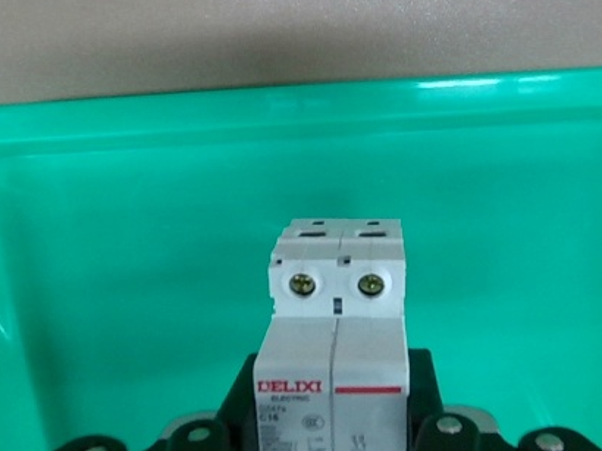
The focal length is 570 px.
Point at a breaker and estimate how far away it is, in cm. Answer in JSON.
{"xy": [331, 366], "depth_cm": 13.1}
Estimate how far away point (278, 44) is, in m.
0.23
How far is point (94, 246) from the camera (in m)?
0.24
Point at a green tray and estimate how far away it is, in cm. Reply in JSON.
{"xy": [88, 238], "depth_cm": 24.4}
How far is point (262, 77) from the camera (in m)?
0.23
